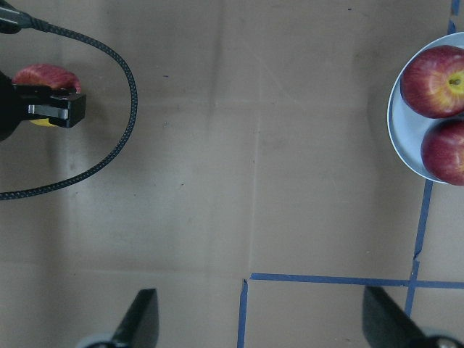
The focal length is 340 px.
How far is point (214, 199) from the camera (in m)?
0.454
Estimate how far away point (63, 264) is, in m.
0.475
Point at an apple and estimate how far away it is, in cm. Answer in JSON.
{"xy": [432, 79], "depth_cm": 35.4}
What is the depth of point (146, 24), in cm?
41.2
